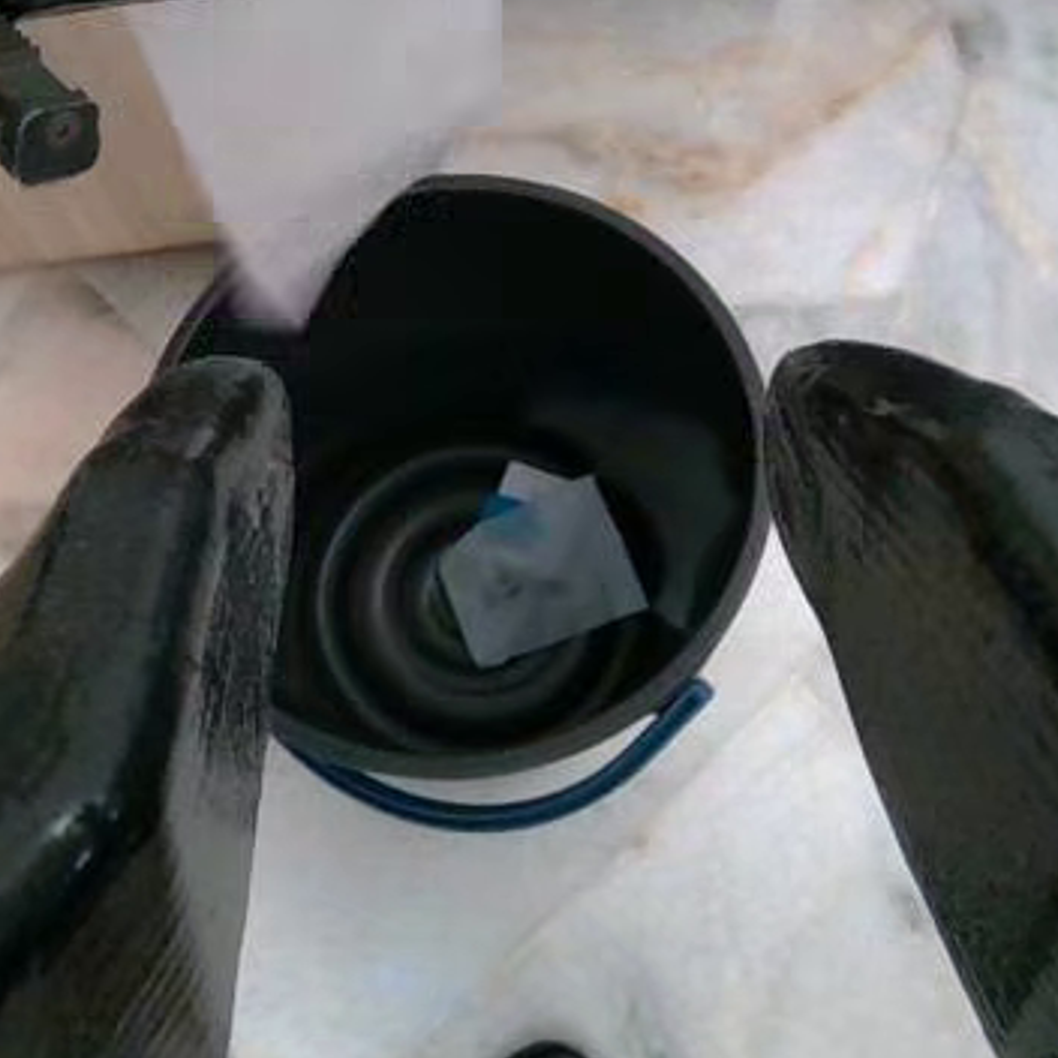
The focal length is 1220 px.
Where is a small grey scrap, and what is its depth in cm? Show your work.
Position in the image: (545, 563)
Edge pixels: (452, 605), (619, 538)
Apparent span = sqrt((619 - 452)**2 + (605 - 538)**2) = 180 px
Physical span ~ 11.6 cm
Distance = focal length * physical span / apparent span = 1220 * 11.6 / 180 = 78.6 cm
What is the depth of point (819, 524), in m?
0.09
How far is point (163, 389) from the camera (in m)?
0.09
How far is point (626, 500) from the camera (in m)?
0.77
